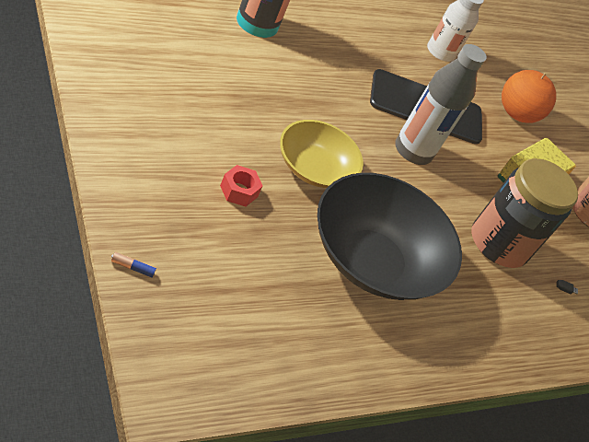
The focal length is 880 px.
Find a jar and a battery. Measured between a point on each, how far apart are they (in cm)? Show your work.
Jar: pixel (525, 213), depth ≈ 98.1 cm
Battery: pixel (133, 264), depth ≈ 86.8 cm
Offset across the image ≈ 41.8 cm
Depth offset = 98.1 - 86.8 = 11.3 cm
Distance = √(offset across the image² + depth offset²) = √(41.8² + 11.3²) = 43.3 cm
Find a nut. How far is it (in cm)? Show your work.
Pixel: (245, 180)
Opposite edges: (222, 179), (259, 192)
Span in the image = √((259 - 222)² + (192 - 179)²) = 39 px
True span ≈ 4.2 cm
Depth = focal length × true span / span in the image = 880 × 4.2 / 39 = 94.8 cm
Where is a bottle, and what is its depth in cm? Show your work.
Pixel: (455, 29)
Opposite edges: (442, 19), (469, 34)
Span in the image = √((469 - 442)² + (34 - 19)²) = 31 px
True span ≈ 4.4 cm
Depth = focal length × true span / span in the image = 880 × 4.4 / 31 = 124.9 cm
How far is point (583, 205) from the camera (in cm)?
113.7
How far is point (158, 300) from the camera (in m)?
0.863
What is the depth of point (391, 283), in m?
0.971
